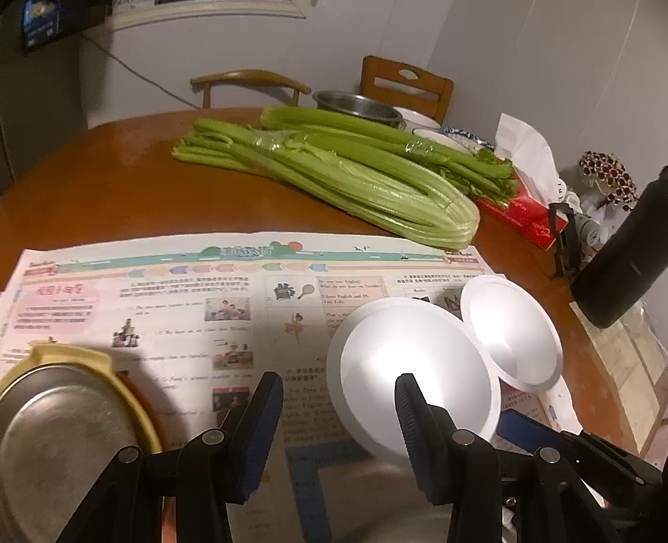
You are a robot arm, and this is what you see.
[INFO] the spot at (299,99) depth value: 107 cm.
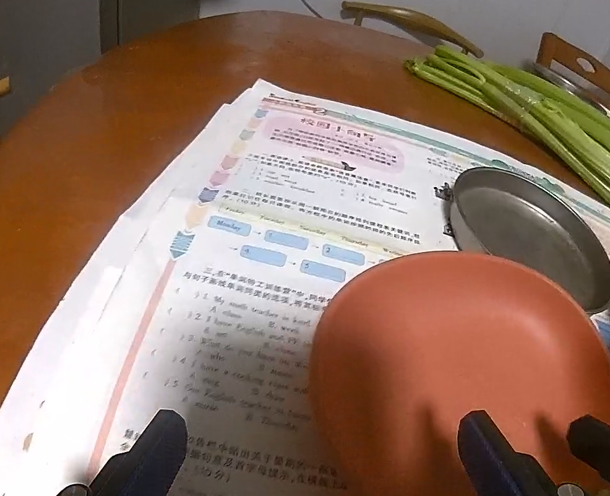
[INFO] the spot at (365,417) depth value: 13 cm.
